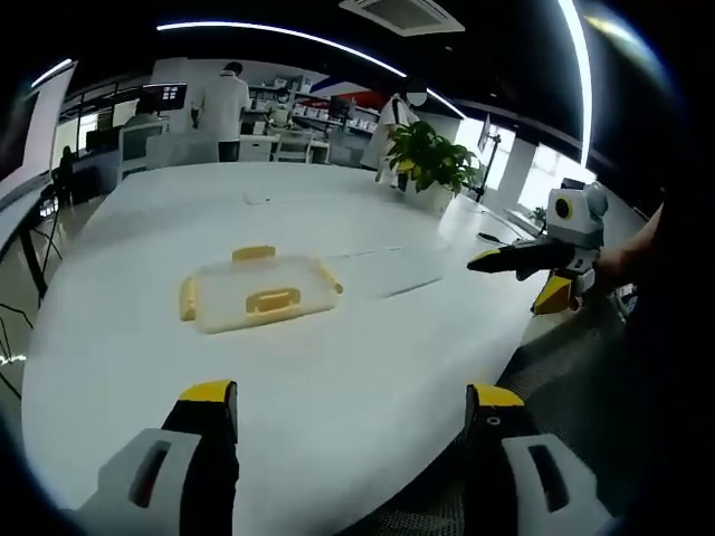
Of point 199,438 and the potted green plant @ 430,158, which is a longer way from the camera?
Seen from the camera, of point 199,438 and the potted green plant @ 430,158 the further one is the potted green plant @ 430,158.

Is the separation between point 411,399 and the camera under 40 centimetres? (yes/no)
yes

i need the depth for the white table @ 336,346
The white table @ 336,346 has a depth from the camera of 24.0 centimetres.

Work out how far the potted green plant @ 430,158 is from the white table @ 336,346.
From the potted green plant @ 430,158 to the white table @ 336,346 it is 74.2 centimetres.

